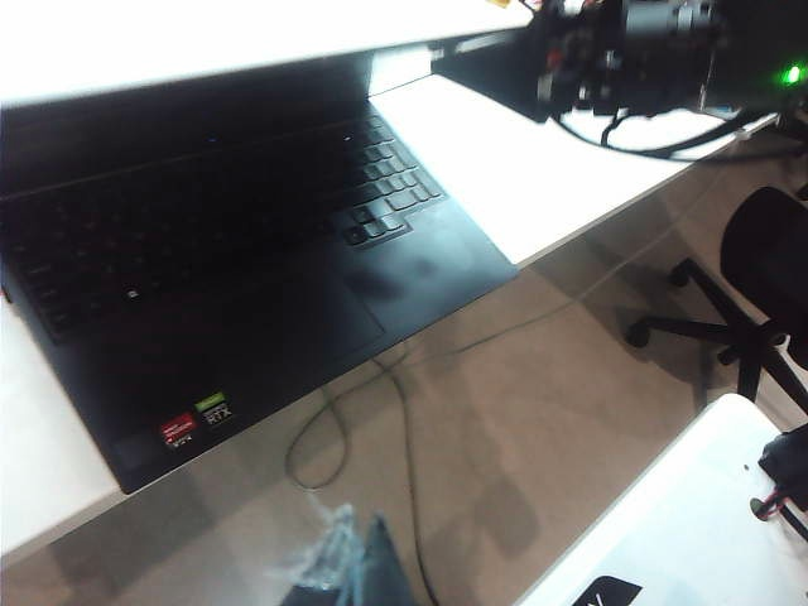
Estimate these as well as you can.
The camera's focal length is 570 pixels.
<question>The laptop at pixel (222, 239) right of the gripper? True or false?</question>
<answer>false</answer>
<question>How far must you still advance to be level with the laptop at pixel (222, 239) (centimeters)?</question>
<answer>32.5 cm</answer>
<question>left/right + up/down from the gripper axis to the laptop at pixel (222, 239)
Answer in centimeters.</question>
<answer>13.4 cm to the left, then 8.2 cm down</answer>
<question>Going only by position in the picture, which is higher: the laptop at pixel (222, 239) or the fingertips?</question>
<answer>the laptop at pixel (222, 239)</answer>
